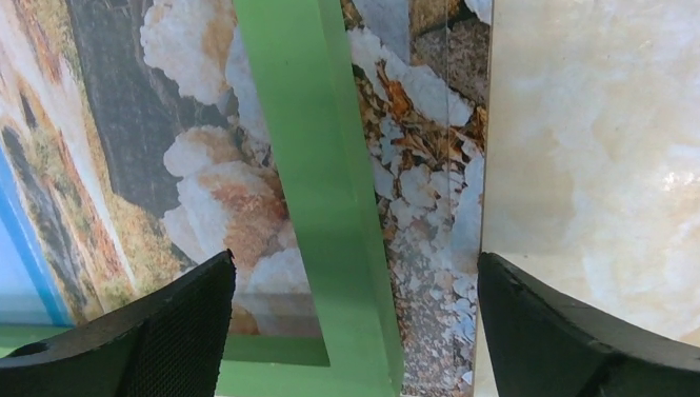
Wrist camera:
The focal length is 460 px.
**Question:** How far from the camera would you say the spot at (78,155) is?
**Answer:** 0.172 meters

**Question:** What's nearer the camera in this picture, the spot at (418,72) or the spot at (121,130)?
**Answer:** the spot at (418,72)

**Question:** What's the distance to the spot at (430,143) from the camera position?
**Answer:** 0.140 meters

**Question:** depth of the spot at (575,363)
**Answer:** 0.080 meters

**Question:** what's the real distance the spot at (430,143) to the spot at (121,130)
**Answer:** 0.109 meters

**Question:** What's the distance between the spot at (575,363) and the spot at (78,155)?
**Answer:** 0.176 meters

**Question:** depth from camera for the spot at (177,201)
**Answer:** 0.173 meters

